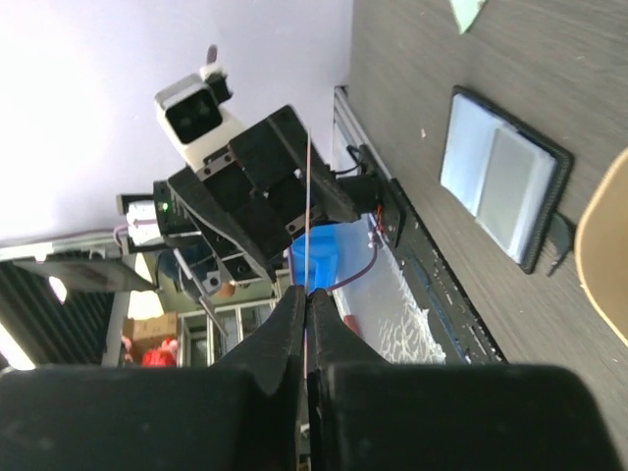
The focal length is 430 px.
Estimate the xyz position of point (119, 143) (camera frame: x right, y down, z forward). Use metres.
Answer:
(-0.386, -0.182, 0.841)

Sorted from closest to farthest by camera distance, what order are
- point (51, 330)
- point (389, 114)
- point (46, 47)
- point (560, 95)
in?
point (560, 95)
point (389, 114)
point (46, 47)
point (51, 330)

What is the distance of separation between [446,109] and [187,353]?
466.9 centimetres

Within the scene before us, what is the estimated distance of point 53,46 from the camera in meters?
0.710

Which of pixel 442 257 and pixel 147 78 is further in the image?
pixel 147 78

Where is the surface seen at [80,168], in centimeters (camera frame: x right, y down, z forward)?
(-47.1, -13.6, 85.4)

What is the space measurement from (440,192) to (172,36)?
559mm

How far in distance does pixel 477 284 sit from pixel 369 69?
1.284 feet

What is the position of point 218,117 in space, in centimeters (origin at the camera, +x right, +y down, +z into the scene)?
(-7.8, -9.7, 34.9)

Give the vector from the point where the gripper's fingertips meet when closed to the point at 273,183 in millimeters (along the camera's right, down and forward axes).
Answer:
(-30, -62, 201)

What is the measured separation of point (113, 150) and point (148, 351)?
417.7 cm

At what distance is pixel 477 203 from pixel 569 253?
0.105 m

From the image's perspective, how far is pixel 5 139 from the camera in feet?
2.586

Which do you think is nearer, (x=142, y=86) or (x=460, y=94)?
(x=460, y=94)

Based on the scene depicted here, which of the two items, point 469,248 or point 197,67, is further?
point 197,67

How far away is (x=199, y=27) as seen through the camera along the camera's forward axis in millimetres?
743

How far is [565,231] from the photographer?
0.934ft

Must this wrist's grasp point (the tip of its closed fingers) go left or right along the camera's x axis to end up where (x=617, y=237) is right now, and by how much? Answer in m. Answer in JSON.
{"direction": "right", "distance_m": 0.163}

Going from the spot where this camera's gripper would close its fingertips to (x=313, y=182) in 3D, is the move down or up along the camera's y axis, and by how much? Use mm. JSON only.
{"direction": "up", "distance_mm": 61}

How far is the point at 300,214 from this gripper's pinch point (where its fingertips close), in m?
0.220

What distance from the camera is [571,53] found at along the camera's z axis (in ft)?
0.872

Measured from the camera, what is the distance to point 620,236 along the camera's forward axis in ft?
0.727

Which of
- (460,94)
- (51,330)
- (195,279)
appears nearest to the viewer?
(460,94)

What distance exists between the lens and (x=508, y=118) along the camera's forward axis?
0.332 m

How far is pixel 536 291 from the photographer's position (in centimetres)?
33.1

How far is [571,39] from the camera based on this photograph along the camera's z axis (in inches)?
10.42

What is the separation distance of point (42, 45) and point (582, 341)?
0.855m
